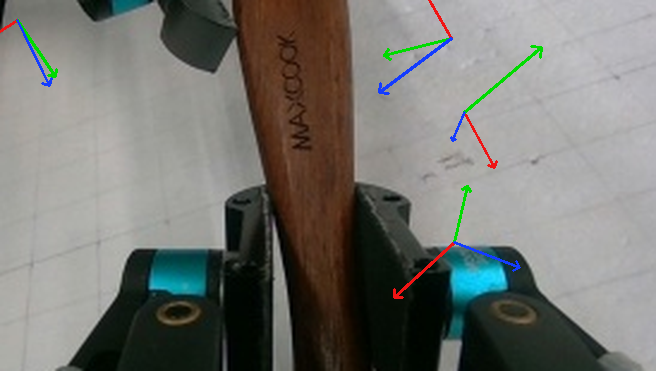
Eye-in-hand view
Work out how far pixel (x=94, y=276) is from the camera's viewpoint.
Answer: 15.1 cm
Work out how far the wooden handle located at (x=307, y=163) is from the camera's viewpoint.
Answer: 9.4 cm
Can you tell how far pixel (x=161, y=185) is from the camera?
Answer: 17.0 cm
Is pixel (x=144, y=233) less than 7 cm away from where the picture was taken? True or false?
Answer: False
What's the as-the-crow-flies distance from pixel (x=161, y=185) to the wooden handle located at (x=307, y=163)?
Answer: 9.2 cm
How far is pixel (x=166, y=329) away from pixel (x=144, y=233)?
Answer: 10.5 cm
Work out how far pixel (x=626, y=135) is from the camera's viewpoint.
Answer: 15.7 cm
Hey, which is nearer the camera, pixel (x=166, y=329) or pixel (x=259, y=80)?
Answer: Pixel (x=166, y=329)
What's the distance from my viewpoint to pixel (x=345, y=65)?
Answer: 9.6 cm
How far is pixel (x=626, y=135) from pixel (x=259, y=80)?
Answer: 11.4 cm
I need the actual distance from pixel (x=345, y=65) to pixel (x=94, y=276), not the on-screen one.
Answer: 10.5 cm
